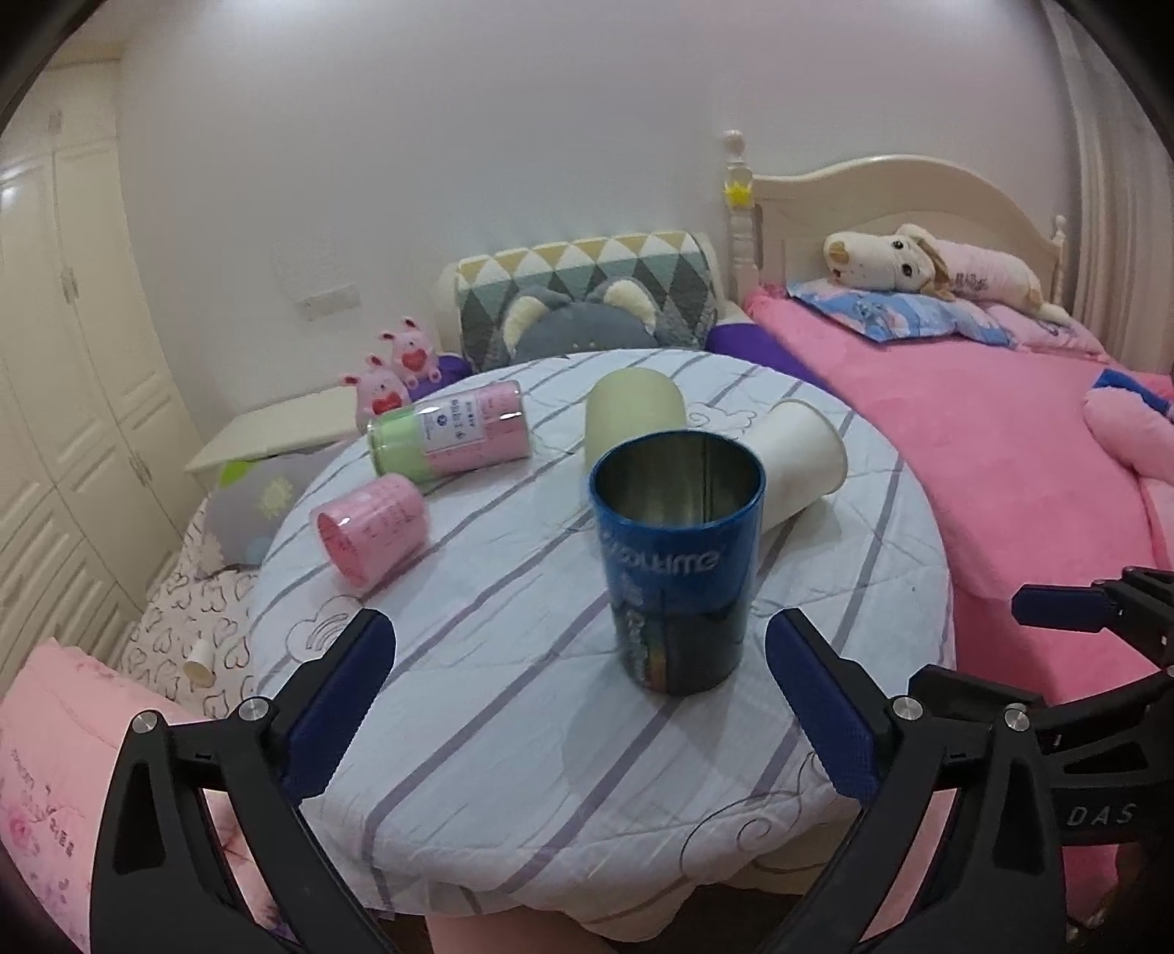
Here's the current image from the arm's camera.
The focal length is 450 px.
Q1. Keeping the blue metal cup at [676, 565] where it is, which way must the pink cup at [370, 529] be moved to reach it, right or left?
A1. Right

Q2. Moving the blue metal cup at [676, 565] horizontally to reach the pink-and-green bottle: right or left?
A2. Left

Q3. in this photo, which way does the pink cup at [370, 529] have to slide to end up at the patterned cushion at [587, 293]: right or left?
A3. Right

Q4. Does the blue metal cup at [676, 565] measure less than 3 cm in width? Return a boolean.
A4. False

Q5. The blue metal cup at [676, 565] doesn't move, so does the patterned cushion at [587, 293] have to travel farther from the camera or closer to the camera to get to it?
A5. Closer

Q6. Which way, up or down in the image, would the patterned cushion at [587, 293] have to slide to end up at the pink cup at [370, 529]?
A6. Down

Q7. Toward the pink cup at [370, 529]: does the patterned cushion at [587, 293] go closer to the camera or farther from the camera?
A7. Closer

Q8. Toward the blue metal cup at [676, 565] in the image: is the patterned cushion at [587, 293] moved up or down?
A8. Down

